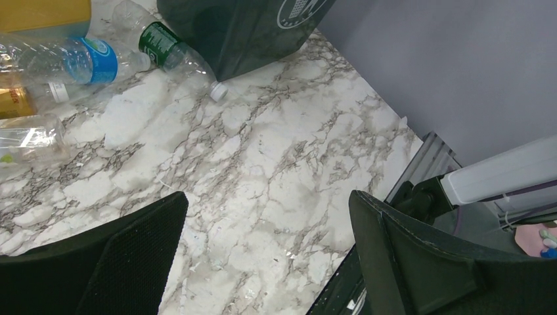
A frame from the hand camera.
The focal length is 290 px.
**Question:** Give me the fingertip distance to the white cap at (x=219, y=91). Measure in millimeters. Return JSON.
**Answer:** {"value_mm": 401}

